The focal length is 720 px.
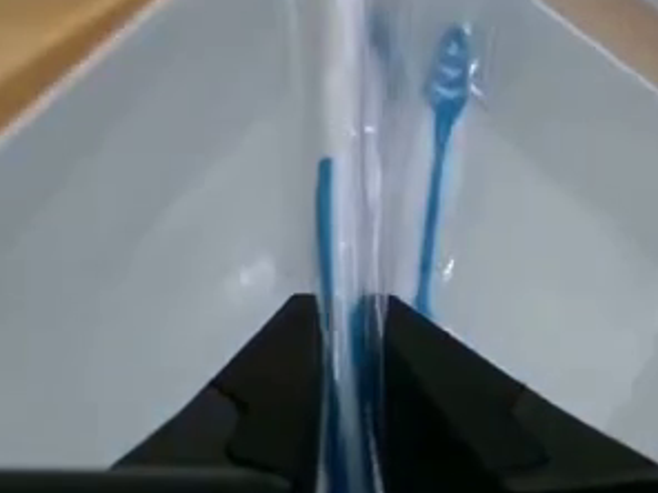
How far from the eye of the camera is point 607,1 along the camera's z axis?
0.177 meters

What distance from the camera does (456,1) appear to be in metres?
0.194

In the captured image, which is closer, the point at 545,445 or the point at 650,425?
the point at 545,445

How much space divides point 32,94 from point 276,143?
0.222ft

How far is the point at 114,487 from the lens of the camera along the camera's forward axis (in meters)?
0.035

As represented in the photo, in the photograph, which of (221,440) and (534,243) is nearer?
(221,440)

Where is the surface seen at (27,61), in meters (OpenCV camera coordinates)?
(-0.067, -0.041, 0.153)

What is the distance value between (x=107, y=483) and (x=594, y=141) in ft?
0.634

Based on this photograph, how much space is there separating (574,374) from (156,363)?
109 millimetres

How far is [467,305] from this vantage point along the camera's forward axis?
0.644 feet

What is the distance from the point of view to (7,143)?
129mm

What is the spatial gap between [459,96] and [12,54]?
0.427 feet

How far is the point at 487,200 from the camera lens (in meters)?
0.205

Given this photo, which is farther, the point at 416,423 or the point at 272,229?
the point at 272,229

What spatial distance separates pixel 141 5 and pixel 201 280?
72 millimetres

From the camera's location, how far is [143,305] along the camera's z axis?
0.622 feet

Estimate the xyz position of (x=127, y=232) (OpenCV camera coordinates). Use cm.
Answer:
(-5.4, -0.4, 18.9)

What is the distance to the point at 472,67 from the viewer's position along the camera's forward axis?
20.4 cm

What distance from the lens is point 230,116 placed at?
0.641 ft

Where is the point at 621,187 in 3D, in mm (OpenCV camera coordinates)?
(81, -17, 207)

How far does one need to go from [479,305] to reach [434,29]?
3.01 inches
